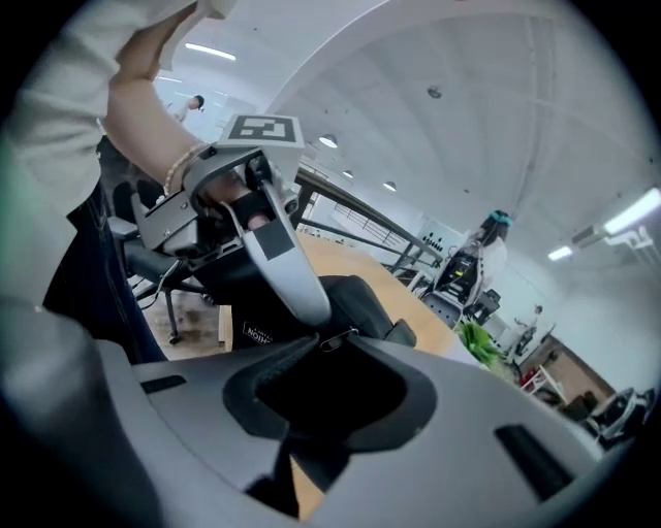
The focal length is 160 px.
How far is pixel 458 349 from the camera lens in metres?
0.277

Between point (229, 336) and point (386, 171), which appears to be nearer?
point (229, 336)

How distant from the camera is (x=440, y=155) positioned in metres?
3.357

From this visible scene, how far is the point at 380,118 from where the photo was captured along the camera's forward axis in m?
3.154

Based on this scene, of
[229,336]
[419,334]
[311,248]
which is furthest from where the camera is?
[311,248]

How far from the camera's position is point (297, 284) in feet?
0.291

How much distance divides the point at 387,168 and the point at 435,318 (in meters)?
6.071

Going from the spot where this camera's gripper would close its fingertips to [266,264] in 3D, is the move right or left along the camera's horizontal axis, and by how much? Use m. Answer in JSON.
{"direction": "left", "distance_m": 0.029}

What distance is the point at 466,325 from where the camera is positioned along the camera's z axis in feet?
0.957

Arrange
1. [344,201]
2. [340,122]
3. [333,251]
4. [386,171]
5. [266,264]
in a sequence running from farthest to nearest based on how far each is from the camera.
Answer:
1. [386,171]
2. [340,122]
3. [344,201]
4. [333,251]
5. [266,264]

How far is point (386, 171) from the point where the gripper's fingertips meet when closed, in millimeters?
6503

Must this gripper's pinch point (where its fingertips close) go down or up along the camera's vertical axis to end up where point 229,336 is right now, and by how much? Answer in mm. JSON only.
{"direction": "down", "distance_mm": 69}

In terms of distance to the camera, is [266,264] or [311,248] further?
[311,248]

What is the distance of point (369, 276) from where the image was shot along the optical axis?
656 millimetres

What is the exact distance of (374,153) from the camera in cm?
497.4

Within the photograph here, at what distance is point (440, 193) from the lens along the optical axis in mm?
4639

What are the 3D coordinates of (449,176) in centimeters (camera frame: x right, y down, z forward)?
(379.8, -270.7, 398.8)

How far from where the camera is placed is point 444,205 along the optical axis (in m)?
4.760

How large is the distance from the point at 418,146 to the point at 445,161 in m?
0.882

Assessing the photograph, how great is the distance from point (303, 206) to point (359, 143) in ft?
18.452

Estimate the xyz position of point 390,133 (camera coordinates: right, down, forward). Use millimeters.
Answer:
(1679, -3640, 3590)

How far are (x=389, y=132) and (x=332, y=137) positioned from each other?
168.5 cm

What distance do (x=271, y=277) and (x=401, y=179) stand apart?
6.443m

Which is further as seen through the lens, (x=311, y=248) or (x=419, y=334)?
(x=311, y=248)

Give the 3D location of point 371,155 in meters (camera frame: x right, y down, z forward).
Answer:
(1.455, -3.930, 5.094)

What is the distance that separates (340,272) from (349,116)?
5096mm

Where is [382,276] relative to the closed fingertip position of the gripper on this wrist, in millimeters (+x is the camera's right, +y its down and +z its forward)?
(256, 29, 641)
